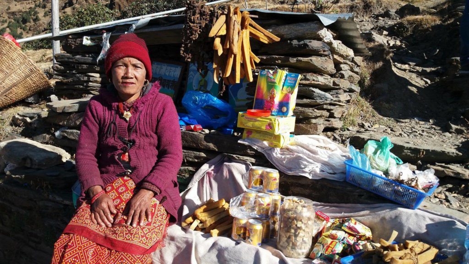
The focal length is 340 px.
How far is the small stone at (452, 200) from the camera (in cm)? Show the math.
Edges: (444, 193), (459, 205)
True size ~ 17.1 cm
Apparent size = sqrt((459 - 444)**2 + (205 - 193)**2) = 19 px
Distance from the camera = focal length * true size / apparent size = 340 * 17.1 / 19 = 306.0 cm
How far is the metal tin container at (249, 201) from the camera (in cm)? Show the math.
Edges: (250, 189), (246, 210)
True size ~ 16.0 cm
Apparent size = sqrt((250 - 246)**2 + (210 - 189)**2) = 21 px
Distance from the camera = focal length * true size / apparent size = 340 * 16.0 / 21 = 259.0 cm
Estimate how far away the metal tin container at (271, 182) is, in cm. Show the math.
Edges: (271, 168), (271, 192)
True size ~ 19.5 cm
Apparent size = 192 - 168 = 24 px
Distance from the camera = focal length * true size / apparent size = 340 * 19.5 / 24 = 276.2 cm
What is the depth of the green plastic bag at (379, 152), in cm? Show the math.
Edges: (369, 140), (386, 172)
True size ~ 30.6 cm
Apparent size = sqrt((386 - 369)**2 + (172 - 140)**2) = 36 px
Distance from the camera = focal length * true size / apparent size = 340 * 30.6 / 36 = 289.0 cm
